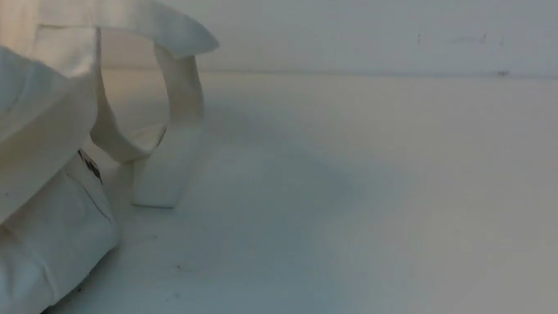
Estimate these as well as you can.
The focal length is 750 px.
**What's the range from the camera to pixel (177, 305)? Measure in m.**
0.340

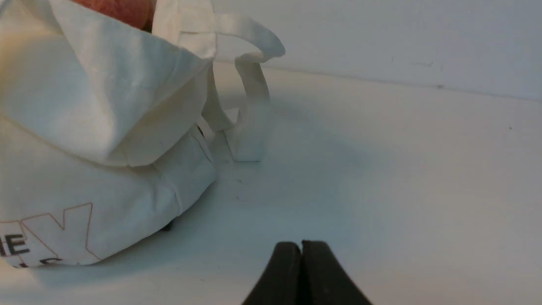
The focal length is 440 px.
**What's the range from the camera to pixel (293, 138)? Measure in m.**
0.428

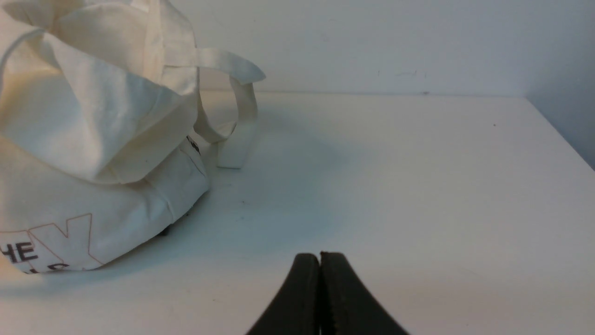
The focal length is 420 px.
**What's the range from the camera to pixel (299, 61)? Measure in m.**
0.544

